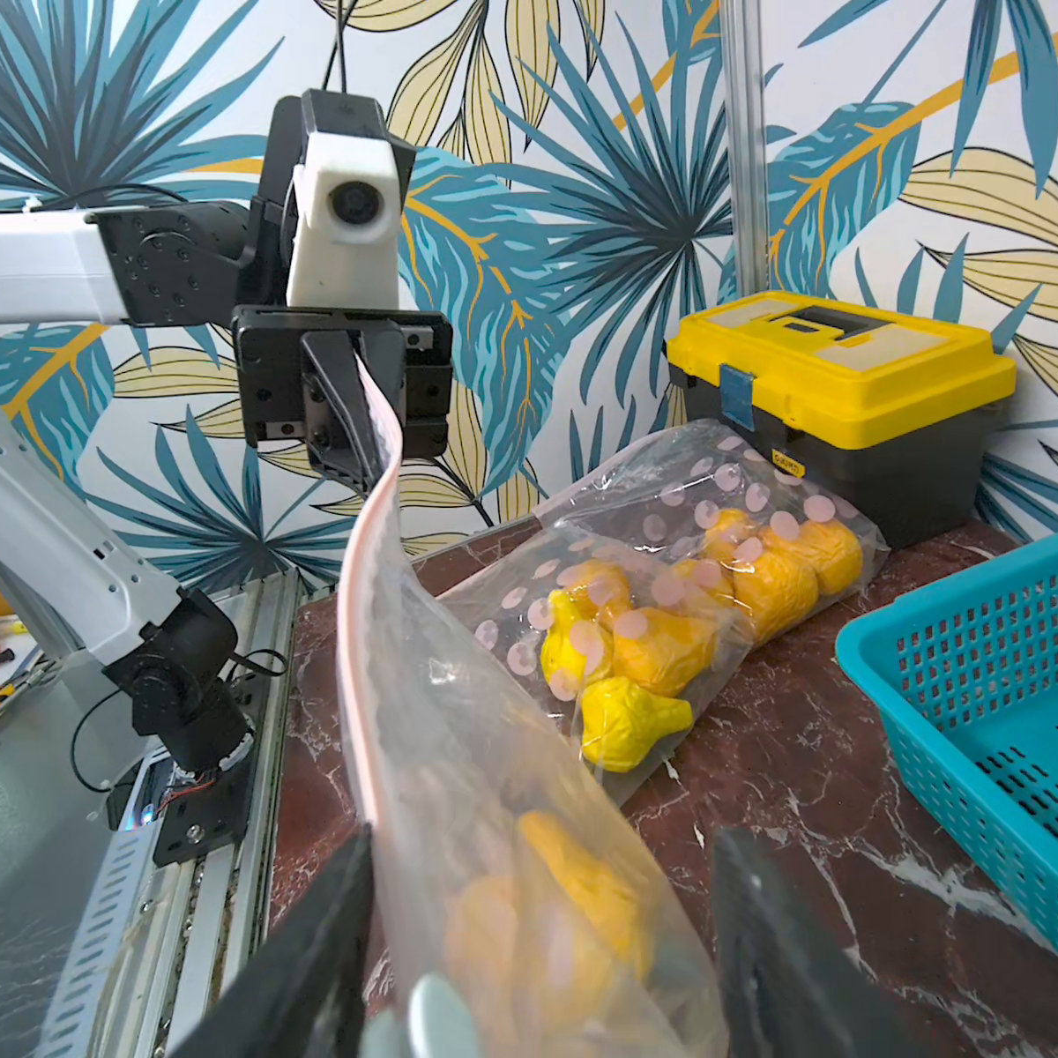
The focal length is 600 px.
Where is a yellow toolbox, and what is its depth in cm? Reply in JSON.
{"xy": [864, 394], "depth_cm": 49.7}
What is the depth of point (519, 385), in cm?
82.7
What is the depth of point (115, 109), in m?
0.599
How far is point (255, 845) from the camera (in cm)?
47.3
